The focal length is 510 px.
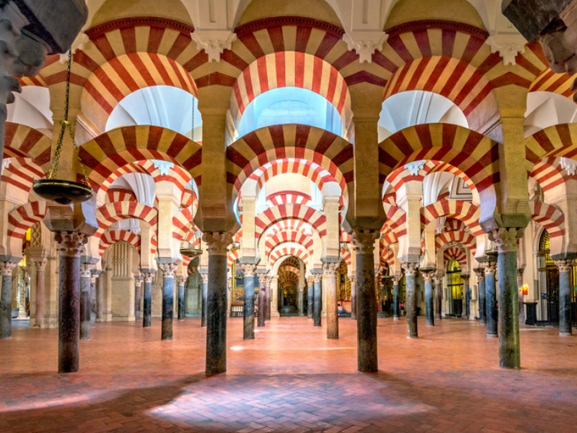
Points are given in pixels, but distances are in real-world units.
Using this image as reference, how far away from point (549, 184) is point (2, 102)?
13589 millimetres

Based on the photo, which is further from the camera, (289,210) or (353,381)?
(289,210)

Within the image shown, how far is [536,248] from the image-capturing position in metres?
18.6

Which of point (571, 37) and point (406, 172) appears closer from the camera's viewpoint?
point (571, 37)

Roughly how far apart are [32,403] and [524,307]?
17.9 metres

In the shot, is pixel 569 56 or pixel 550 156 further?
pixel 550 156

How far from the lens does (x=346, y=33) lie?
7.55 m

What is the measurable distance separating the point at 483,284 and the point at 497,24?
12146 millimetres

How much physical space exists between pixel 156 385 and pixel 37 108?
6777 millimetres

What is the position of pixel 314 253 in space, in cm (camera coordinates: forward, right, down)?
(1808, 91, 130)

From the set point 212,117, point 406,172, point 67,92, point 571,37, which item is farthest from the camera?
point 406,172

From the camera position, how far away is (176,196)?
13.7m

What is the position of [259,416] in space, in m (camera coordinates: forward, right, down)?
(4.82, -0.27, 1.87)

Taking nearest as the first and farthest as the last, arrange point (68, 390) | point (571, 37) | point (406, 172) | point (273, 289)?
1. point (571, 37)
2. point (68, 390)
3. point (406, 172)
4. point (273, 289)

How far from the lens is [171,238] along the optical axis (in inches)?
525

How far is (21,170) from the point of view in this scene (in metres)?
13.5

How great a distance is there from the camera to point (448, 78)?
8.26m

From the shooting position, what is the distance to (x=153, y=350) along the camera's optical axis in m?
10.1

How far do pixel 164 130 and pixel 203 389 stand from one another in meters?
3.91

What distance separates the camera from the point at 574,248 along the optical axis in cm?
1324

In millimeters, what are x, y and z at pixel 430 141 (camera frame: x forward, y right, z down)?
(7940, 2195, -1160)

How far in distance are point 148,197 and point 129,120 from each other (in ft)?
18.0

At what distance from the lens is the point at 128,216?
1456 centimetres
